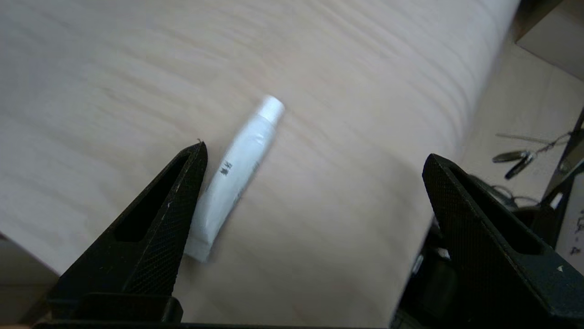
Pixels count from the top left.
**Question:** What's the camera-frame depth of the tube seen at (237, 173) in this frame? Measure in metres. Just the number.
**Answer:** 0.122

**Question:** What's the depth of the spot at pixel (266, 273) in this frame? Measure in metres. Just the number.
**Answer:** 0.116

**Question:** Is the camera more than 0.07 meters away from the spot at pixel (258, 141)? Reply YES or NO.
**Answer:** YES.

